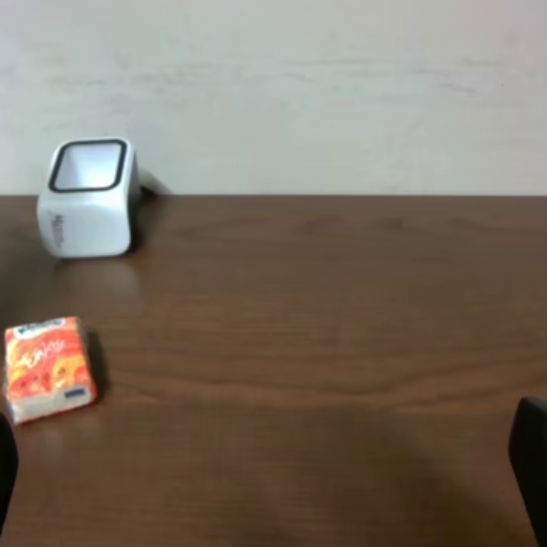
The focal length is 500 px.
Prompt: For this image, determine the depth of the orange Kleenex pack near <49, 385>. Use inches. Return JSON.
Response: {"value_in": 12.1}

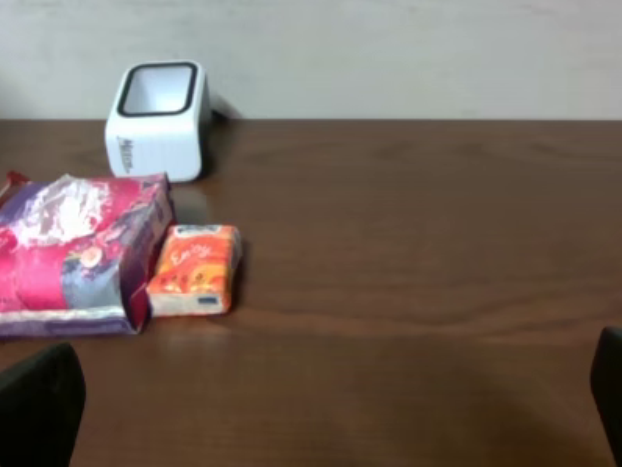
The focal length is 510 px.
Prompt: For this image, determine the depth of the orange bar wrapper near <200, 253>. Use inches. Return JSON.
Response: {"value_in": 13.5}

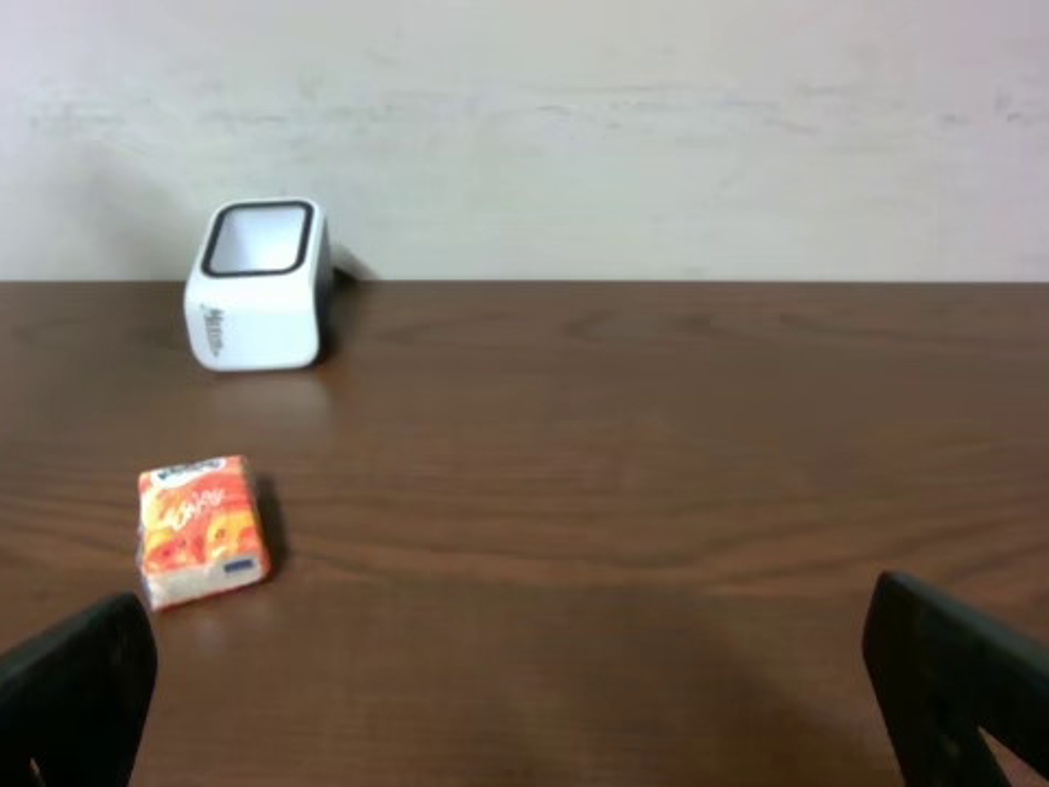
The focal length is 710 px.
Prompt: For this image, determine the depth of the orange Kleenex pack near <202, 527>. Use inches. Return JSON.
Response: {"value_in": 12.4}

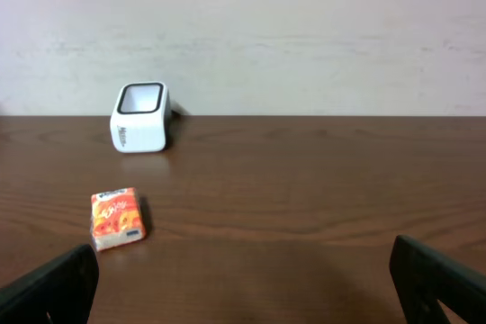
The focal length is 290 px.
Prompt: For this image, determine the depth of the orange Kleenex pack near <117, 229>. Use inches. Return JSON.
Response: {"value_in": 12.1}

